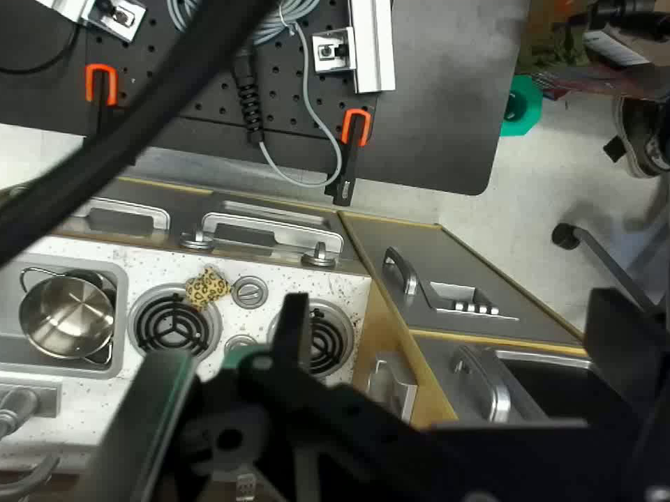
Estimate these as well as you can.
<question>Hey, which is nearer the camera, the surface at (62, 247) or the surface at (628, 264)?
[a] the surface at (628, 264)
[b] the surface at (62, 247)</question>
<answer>[b]</answer>
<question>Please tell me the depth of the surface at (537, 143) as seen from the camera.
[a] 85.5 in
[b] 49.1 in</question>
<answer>[b]</answer>
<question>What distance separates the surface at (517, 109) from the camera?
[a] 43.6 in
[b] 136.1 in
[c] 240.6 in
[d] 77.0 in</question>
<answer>[a]</answer>
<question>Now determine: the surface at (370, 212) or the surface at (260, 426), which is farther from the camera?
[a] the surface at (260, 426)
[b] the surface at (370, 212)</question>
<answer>[b]</answer>
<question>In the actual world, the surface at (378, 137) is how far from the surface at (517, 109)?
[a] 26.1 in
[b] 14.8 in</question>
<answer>[a]</answer>
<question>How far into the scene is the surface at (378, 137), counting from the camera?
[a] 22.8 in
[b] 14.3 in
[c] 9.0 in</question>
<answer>[a]</answer>
